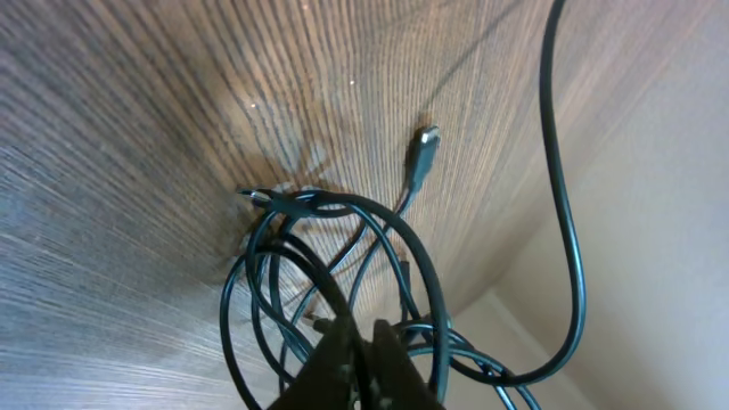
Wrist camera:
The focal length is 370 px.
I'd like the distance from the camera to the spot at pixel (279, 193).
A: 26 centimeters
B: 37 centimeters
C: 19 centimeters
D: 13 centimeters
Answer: D
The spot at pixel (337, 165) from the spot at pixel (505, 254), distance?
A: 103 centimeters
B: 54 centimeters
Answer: B
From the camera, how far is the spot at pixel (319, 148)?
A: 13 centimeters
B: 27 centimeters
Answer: A
